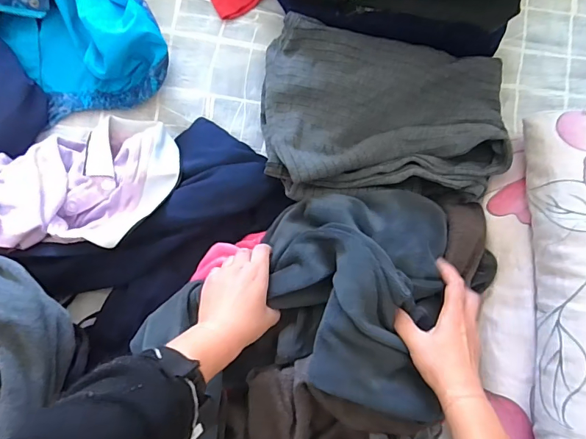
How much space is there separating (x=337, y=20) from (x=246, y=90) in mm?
151

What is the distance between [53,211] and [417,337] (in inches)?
17.01

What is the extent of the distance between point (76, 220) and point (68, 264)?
0.06 metres

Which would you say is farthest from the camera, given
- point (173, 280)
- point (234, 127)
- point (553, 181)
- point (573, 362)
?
point (234, 127)

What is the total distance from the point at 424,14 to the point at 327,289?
1.134 ft

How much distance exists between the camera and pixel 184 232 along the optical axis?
0.51 m

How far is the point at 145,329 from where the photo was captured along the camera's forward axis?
0.47 metres

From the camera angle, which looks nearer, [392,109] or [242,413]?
[242,413]

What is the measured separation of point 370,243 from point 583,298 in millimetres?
217

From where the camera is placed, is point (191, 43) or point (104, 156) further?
point (191, 43)

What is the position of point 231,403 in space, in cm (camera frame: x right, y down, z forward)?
(-6.6, 19.9, 44.7)

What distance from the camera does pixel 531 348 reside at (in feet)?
1.46

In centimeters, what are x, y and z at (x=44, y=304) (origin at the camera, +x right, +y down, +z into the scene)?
(-25.4, 8.7, 43.5)

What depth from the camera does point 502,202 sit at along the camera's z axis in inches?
19.72

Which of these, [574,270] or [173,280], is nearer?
[574,270]

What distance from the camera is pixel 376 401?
411mm

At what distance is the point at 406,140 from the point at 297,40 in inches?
7.28

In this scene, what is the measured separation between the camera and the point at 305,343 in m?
0.46

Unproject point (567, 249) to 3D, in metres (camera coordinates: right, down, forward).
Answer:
(0.285, 0.031, 0.415)

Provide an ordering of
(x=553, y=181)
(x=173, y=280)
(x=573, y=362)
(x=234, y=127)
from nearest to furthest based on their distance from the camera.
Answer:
(x=573, y=362)
(x=553, y=181)
(x=173, y=280)
(x=234, y=127)

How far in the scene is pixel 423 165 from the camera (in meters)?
0.50

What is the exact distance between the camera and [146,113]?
1.874ft

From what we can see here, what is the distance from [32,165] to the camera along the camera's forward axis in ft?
1.64
